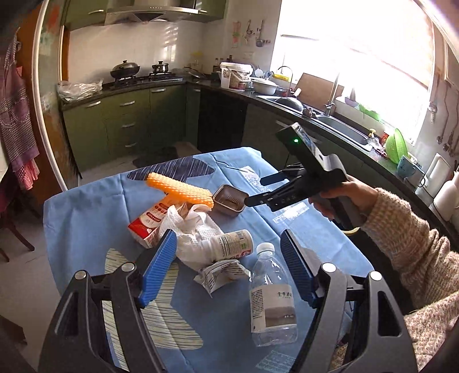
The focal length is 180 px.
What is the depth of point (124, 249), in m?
0.273
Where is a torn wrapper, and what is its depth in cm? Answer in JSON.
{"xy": [221, 275], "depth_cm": 24.4}
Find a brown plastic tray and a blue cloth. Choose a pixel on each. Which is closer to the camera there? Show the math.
Brown plastic tray: pixel (229, 199), depth: about 40.6 cm
Blue cloth: pixel (86, 218), depth: about 29.7 cm
Depths: 29.7 < 40.6
Answer: blue cloth
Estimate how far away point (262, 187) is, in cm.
46.2
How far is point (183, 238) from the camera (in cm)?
27.5
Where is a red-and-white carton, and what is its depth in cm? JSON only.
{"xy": [145, 225], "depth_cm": 28.2}
